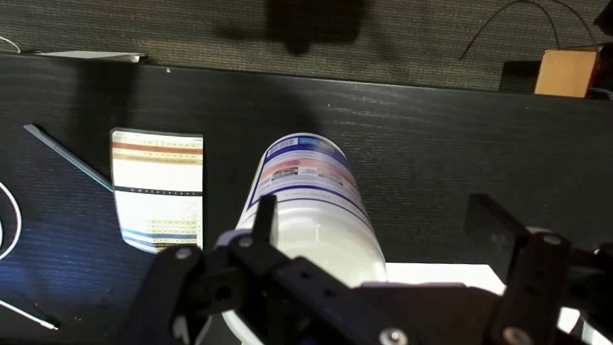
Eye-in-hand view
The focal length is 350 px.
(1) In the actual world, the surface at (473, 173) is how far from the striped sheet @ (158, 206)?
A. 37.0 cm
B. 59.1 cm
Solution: A
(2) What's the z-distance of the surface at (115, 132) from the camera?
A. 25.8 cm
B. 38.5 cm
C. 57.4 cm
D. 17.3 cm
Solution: B
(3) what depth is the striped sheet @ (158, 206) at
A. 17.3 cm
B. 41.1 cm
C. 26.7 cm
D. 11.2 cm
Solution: B
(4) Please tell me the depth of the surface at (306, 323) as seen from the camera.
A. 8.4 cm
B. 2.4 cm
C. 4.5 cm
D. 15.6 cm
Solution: A
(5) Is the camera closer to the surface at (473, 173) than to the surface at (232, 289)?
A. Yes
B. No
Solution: B
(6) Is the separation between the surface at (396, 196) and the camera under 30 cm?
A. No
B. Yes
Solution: A
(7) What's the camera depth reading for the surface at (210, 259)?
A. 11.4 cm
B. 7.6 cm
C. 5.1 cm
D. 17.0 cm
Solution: A
